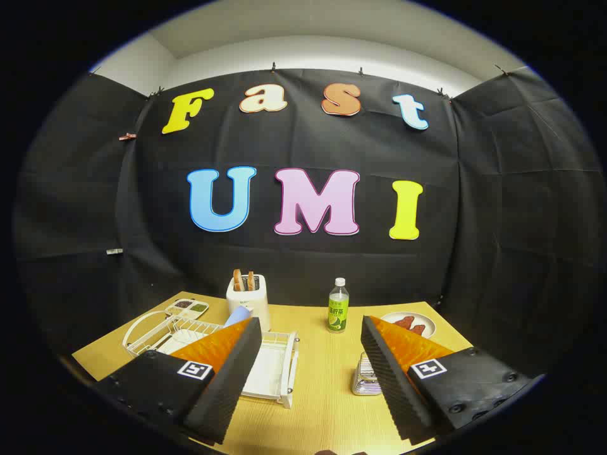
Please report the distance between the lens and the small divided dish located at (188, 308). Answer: 64.7 cm
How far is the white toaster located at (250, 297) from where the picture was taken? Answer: 53.9 cm
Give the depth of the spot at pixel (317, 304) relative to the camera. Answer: 85.7 cm
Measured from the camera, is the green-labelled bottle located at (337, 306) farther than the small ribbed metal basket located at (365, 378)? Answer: Yes
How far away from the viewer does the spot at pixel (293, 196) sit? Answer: 83.2 cm
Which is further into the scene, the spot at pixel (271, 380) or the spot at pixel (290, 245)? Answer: The spot at pixel (290, 245)
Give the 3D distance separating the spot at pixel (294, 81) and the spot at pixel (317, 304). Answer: 124.8 cm
